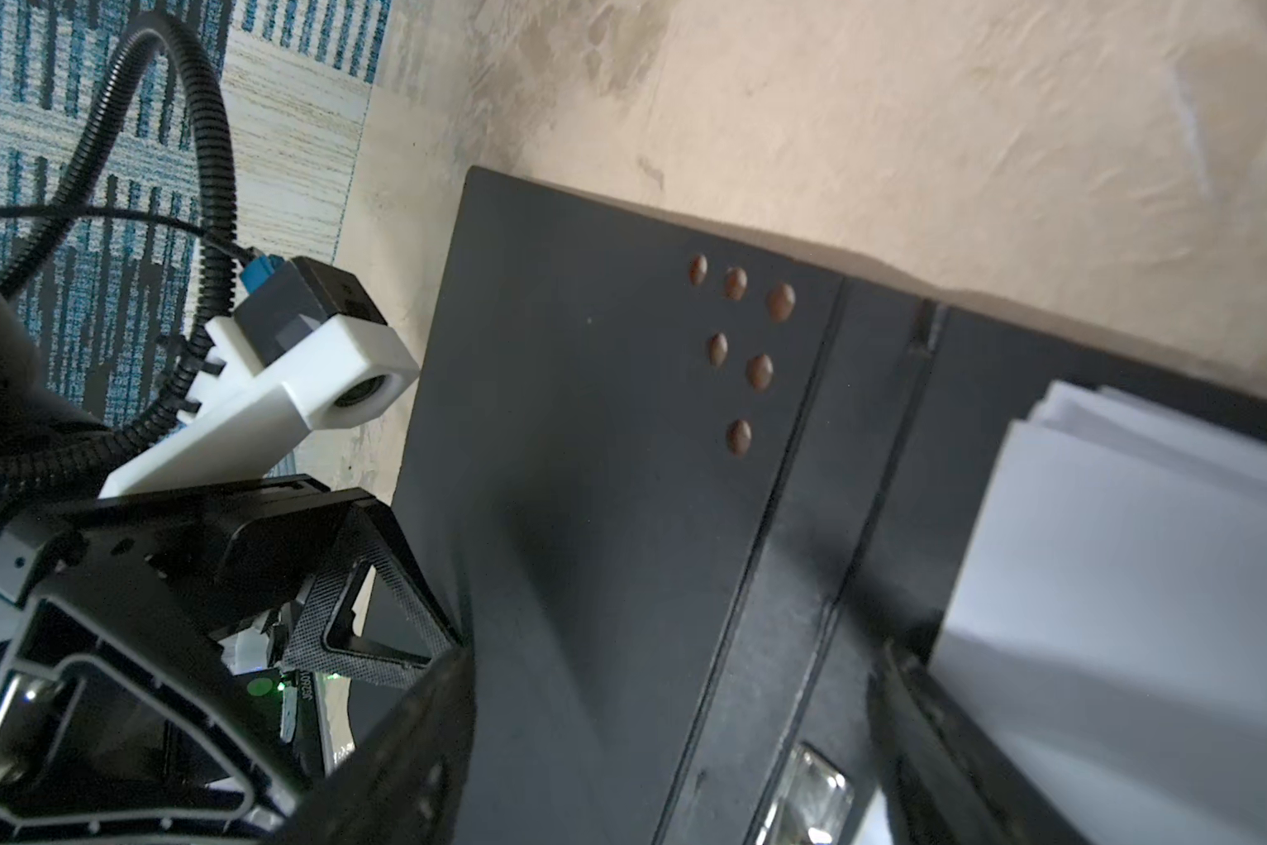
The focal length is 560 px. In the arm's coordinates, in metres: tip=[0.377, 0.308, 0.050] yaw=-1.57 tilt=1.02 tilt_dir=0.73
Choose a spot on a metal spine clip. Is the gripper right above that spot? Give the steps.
Metal spine clip: pixel (813, 806)
Where the gripper would land: (778, 654)
Offset right in the image ≈ 0.006 m
Offset up in the image ≈ -0.024 m
Image right, in the arm's axes = (cos(yaw), sin(yaw)) = (cos(-1.57), sin(-1.57)) = (0.001, -1.000)
Image up, in the arm's axes = (-sin(yaw), cos(yaw)) = (1.000, 0.001)
Move = offset right × image right + offset up × image up = 0.006 × (0.001, -1.000) + (-0.024) × (1.000, 0.001) = (-0.024, -0.006) m
Goal = tip + move = (0.377, 0.308) + (-0.024, -0.006) = (0.353, 0.302) m
Length of the move = √((-0.024)² + (-0.006)²) = 0.025 m
Lined up (within 0.02 m)? 0.025 ≥ 0.02, so no
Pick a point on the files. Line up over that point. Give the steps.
Files: pixel (1222, 608)
Where the gripper would land: (778, 654)
Offset right in the image ≈ 0.069 m
Offset up in the image ≈ 0.016 m
Image right, in the arm's axes = (cos(yaw), sin(yaw)) = (cos(-1.57), sin(-1.57)) = (0.001, -1.000)
Image up, in the arm's axes = (-sin(yaw), cos(yaw)) = (1.000, 0.001)
Move = offset right × image right + offset up × image up = 0.069 × (0.001, -1.000) + 0.016 × (1.000, 0.001) = (0.016, -0.069) m
Goal = tip + move = (0.377, 0.308) + (0.016, -0.069) = (0.393, 0.239) m
Length of the move = √(0.016² + (-0.069)²) = 0.071 m
Lined up already (within 0.02 m)? 0.071 ≥ 0.02, so no
